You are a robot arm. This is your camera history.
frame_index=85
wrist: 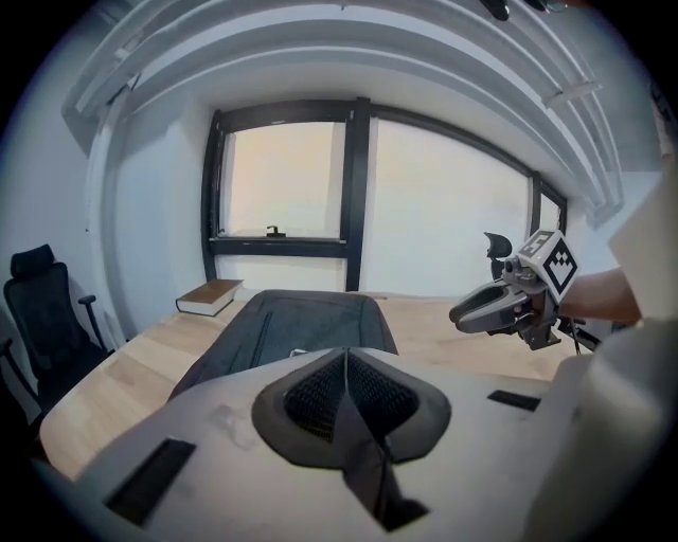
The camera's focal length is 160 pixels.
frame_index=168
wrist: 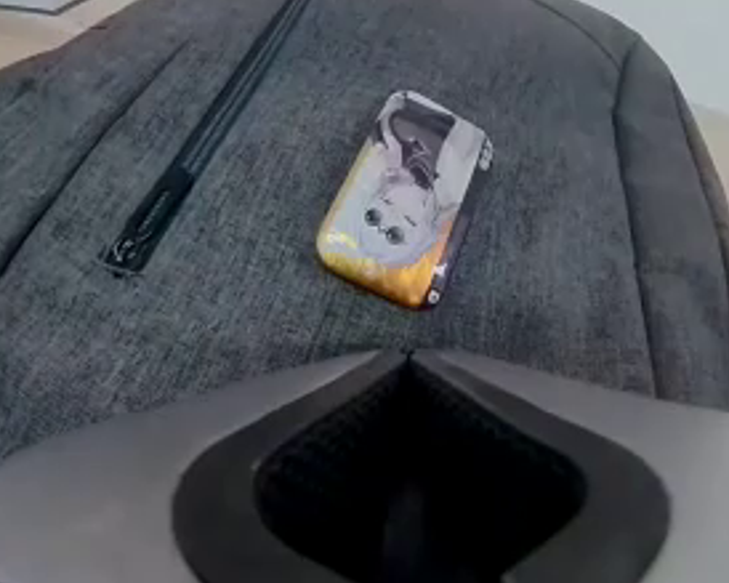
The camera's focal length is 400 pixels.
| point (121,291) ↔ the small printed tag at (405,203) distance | 9.5cm |
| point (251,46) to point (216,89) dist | 2.3cm |
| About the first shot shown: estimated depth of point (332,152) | 78.1cm |
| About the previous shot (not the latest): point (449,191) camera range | 84.0cm |
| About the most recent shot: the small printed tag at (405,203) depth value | 12.9cm |
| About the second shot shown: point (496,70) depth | 14.6cm |
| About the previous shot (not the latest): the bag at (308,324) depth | 27.4cm |
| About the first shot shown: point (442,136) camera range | 74.7cm |
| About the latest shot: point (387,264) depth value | 12.8cm |
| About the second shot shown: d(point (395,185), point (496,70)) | 7.5cm |
